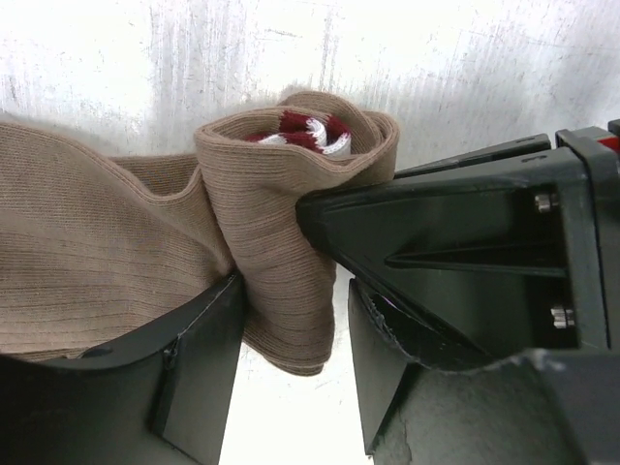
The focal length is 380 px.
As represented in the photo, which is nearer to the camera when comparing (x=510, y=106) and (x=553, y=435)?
(x=553, y=435)

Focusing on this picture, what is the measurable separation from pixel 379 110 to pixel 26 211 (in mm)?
123

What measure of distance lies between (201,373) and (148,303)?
0.203ft

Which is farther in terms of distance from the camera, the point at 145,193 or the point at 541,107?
the point at 541,107

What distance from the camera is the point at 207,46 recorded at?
4.56 inches

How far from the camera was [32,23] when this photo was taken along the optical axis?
0.336 feet

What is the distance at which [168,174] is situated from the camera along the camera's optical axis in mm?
126

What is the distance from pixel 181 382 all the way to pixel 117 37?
97mm

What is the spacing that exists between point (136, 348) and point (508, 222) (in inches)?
3.47

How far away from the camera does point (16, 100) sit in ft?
0.356

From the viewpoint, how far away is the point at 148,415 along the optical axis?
6.2 centimetres

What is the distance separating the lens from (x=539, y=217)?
0.289 feet

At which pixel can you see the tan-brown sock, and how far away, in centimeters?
(107, 252), 13.1 centimeters

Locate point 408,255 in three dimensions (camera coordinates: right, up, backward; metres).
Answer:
(0.029, -0.005, -0.109)

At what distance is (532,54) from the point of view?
0.145 metres

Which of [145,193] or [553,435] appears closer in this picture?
[553,435]

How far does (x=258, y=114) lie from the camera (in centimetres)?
11.5

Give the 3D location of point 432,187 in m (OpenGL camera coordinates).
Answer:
(0.032, 0.013, -0.098)
